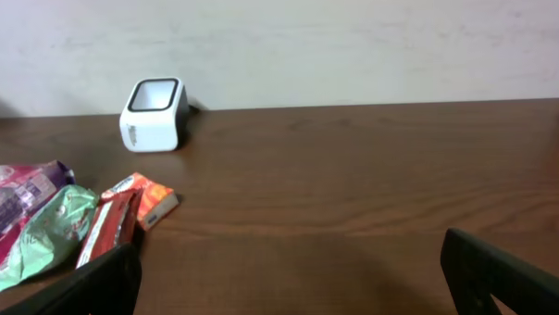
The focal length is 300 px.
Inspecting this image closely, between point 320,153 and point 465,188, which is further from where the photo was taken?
point 320,153

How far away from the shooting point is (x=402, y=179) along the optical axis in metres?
0.392

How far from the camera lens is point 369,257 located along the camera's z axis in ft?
0.959

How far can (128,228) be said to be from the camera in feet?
1.026

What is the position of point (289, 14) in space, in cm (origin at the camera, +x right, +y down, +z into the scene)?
(1.7, -24.9, 51.8)

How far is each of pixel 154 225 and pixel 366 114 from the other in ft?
1.354

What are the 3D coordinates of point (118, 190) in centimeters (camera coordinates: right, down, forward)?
(-18.8, 3.8, 35.2)

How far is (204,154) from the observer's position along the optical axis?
1.554 feet

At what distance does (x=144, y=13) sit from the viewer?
1.718 feet

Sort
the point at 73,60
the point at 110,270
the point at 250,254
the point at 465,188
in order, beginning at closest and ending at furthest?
the point at 110,270
the point at 250,254
the point at 465,188
the point at 73,60

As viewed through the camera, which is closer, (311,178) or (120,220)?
(120,220)

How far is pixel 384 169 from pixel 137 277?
0.372 m

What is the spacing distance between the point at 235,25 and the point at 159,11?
0.134m

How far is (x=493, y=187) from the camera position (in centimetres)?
36.8

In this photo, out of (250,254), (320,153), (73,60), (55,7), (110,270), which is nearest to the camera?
(110,270)

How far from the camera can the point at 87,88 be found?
0.601 m

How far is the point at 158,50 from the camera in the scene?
0.557 meters

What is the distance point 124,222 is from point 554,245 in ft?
1.416

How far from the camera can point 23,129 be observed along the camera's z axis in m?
0.585

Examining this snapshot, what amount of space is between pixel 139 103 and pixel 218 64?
0.544 ft

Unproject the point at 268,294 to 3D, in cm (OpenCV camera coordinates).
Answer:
(-0.9, 12.0, 26.5)

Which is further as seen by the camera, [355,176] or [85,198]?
[355,176]

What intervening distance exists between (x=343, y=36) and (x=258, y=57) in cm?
16.0
